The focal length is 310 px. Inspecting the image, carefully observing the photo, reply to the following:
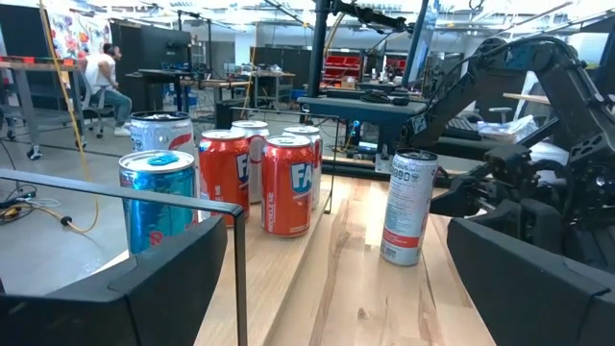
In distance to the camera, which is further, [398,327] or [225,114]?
[225,114]

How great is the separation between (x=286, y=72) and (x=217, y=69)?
110.0 cm

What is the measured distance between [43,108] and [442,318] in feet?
18.232

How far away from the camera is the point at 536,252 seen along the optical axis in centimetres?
7.8

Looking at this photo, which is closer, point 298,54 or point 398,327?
point 398,327

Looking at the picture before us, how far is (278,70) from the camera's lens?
4.609 m

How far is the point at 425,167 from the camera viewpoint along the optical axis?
38.4 centimetres

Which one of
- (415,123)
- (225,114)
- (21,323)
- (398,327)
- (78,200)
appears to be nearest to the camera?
(21,323)

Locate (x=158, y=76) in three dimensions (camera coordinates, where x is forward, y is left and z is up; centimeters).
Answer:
(420.8, 207.0, 136.5)

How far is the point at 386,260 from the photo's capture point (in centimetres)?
44.9

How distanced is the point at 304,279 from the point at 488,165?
29.1cm

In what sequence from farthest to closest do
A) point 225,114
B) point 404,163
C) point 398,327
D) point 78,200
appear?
1. point 225,114
2. point 78,200
3. point 404,163
4. point 398,327

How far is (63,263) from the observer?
1.861 m

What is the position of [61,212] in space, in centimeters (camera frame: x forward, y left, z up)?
(249.0, 200.8, -29.2)

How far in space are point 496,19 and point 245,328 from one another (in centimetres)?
473.5

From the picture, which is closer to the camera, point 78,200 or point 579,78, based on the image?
point 579,78

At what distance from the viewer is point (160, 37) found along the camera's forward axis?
14.810 ft

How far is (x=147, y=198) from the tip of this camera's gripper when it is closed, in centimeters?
11.1

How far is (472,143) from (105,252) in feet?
7.140

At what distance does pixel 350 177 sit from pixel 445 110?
0.936 ft

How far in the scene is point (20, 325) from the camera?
3.8 centimetres

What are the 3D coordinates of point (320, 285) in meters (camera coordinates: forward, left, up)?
(0.388, -0.013, -0.136)

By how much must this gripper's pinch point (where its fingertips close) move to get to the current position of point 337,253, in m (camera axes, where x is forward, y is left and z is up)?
(0.352, -0.031, -0.094)

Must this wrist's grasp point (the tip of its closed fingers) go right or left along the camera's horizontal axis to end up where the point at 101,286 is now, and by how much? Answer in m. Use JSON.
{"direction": "left", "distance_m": 0.051}

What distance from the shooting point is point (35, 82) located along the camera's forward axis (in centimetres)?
404.0

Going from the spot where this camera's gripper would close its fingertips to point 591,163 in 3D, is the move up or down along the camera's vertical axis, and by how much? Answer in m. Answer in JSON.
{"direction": "up", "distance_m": 0.034}

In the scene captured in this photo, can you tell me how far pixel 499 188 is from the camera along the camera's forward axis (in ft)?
1.312
